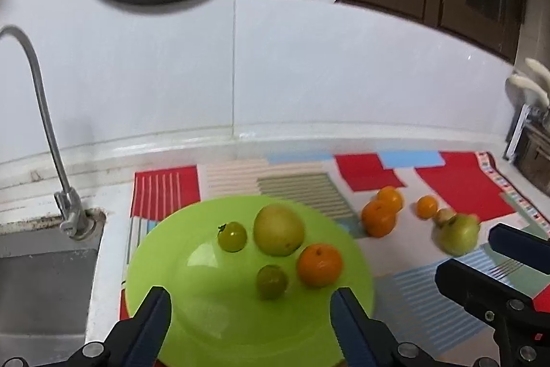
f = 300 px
Q1. If a slot were cut just big enough for the green apple to pass through lying flat, could the green plate at (205, 351) also pass through it?
A1. No.

Q2. Would a negative result for the width of the large yellow-green fruit at (280, 229) minus the width of the green plate at (205, 351) indicate a calculation mistake?
A2. No.

Q3. From the camera's view, which side of the large yellow-green fruit at (280, 229) should you push, left or right, to slide it toward the green apple?
A3. Left.

Q4. Measuring sideways from the green apple, which edge of the frame, right or left, could a ruler reach in the shortest distance?
A4. Right.

